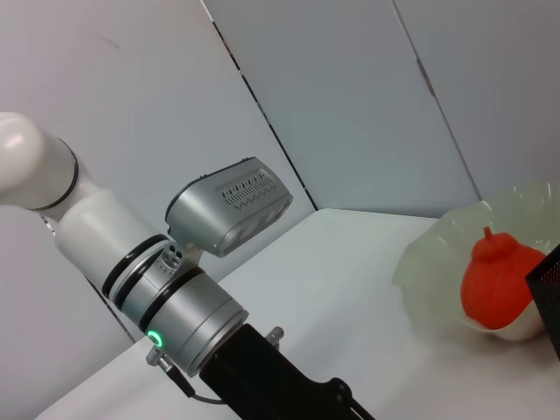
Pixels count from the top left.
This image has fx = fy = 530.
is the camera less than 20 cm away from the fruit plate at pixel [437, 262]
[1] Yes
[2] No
[2] No

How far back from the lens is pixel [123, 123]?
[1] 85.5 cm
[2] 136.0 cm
[1] 85.5 cm

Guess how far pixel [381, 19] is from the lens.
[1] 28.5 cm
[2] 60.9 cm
[2] 60.9 cm

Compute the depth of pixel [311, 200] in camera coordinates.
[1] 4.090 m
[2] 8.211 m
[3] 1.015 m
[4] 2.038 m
[3] 1.015 m

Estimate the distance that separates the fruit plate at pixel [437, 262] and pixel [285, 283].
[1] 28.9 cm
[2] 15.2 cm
[1] 28.9 cm

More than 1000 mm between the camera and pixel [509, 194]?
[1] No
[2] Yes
[1] No

